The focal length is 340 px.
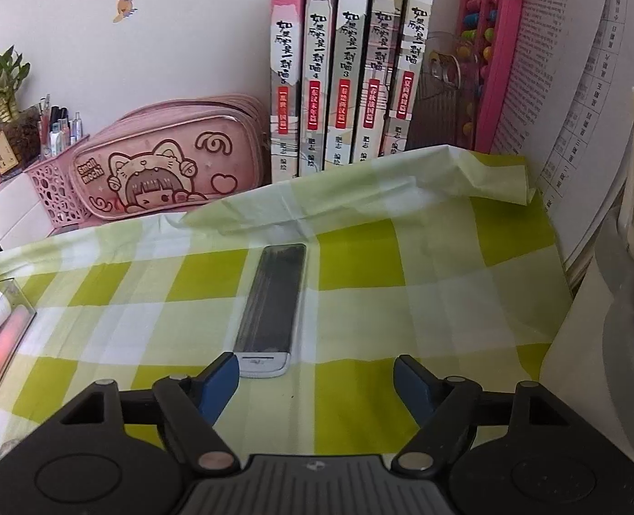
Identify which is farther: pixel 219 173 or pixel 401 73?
pixel 219 173

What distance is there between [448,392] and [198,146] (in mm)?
296

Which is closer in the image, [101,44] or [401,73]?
[401,73]

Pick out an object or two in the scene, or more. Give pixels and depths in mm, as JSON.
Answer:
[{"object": "flat lead case", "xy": [273, 311], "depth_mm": 206}]

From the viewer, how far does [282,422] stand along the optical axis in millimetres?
148

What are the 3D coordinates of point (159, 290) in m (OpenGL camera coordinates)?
(-0.121, -0.024, -0.241)

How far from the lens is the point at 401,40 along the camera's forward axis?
0.551 feet

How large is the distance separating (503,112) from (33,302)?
18.26 inches

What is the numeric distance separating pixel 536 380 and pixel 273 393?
138 mm

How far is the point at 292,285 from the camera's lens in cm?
22.2

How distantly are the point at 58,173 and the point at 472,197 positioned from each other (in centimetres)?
44.5

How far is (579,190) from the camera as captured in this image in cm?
14.3

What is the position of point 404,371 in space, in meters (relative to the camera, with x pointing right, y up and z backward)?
(0.031, -0.039, -0.111)

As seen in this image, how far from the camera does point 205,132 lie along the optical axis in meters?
0.290

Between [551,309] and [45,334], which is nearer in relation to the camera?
[551,309]

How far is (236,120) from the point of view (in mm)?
287

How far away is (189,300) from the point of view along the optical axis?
8.92 inches

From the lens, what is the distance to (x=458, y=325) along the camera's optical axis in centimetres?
18.0
